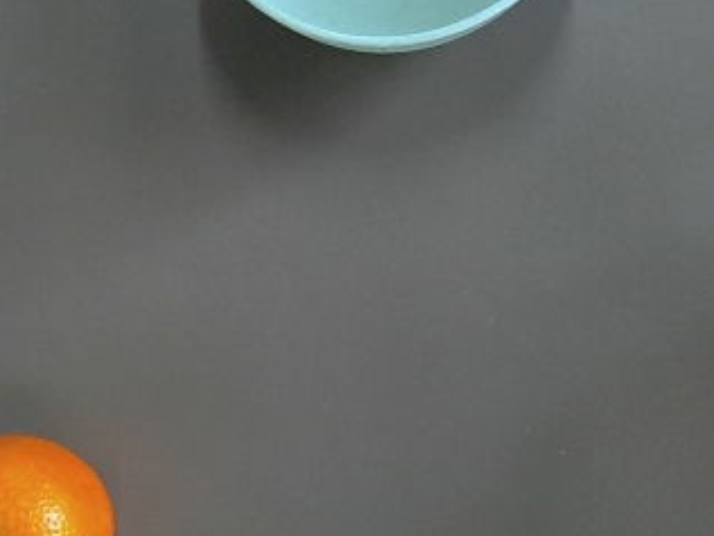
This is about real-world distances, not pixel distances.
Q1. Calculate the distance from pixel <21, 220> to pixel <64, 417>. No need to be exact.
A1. roughly 8 centimetres

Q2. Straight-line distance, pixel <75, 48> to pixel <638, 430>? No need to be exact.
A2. roughly 25 centimetres

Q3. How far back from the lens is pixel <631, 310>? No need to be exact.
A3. roughly 37 centimetres

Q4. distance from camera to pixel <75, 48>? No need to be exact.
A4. roughly 40 centimetres

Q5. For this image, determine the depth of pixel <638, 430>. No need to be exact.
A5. roughly 37 centimetres

